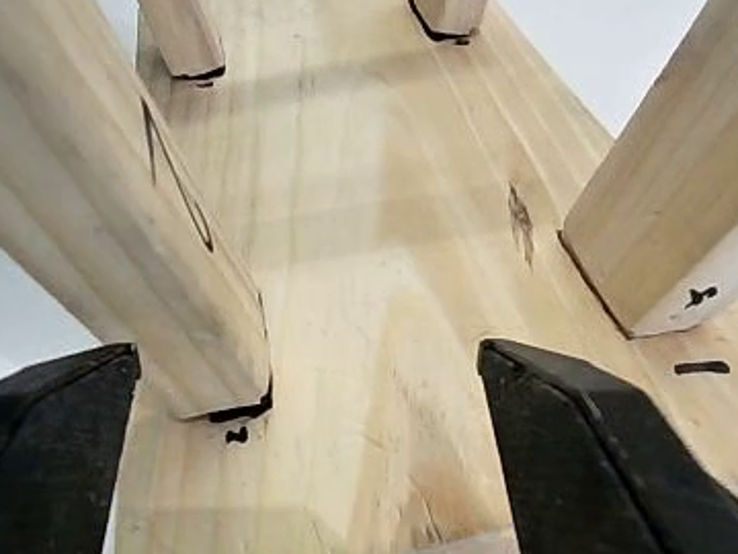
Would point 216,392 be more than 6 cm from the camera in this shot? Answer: yes
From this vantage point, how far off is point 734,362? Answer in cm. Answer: 14.4 cm
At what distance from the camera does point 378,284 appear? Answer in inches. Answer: 6.5 in
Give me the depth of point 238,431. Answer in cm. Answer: 13.0 cm
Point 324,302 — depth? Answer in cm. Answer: 16.1 cm
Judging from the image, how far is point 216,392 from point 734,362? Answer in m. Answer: 0.112 m
